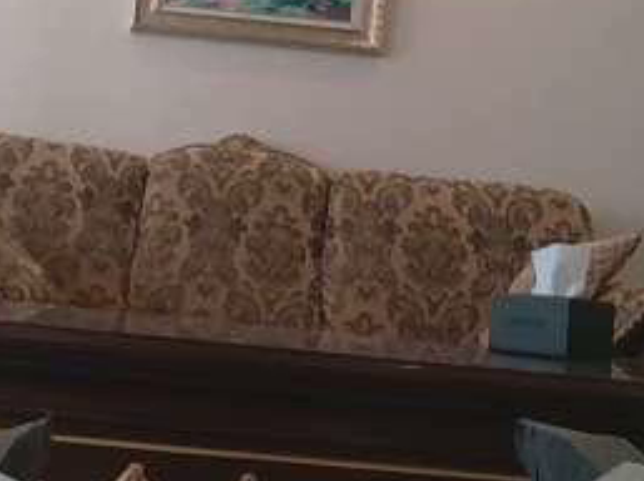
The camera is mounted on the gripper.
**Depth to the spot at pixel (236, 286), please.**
It's roughly 2.76 m from the lens.

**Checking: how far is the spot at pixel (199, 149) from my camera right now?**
It's about 2.92 m away.

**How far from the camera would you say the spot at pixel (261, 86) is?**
Around 3.16 m.

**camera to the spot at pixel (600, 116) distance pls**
Roughly 3.26 m from the viewpoint.

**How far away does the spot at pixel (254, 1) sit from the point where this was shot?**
Roughly 3.17 m.

